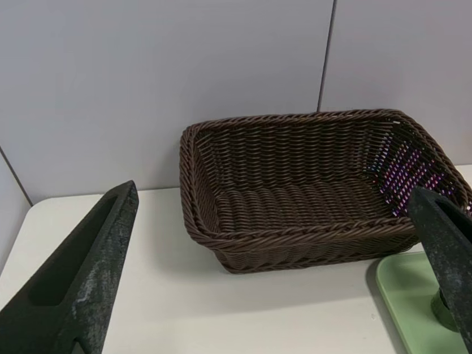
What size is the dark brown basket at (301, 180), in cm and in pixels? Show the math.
Physical size ≈ 29.5 cm
Edge pixels: (182, 200), (461, 175)
Size in the image = √((461 - 182)² + (200 - 175)²) = 280 px
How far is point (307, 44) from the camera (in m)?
0.408
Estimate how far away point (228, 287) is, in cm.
40.7
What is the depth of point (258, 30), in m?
0.391
